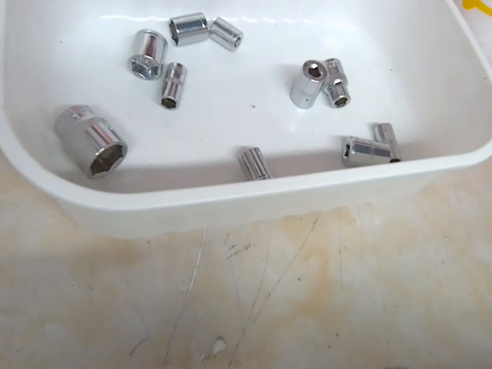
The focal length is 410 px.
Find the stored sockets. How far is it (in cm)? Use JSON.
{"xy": [89, 140], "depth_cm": 19.7}
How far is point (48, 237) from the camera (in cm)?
19.4
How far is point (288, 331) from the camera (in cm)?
20.3
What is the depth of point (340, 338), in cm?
20.8
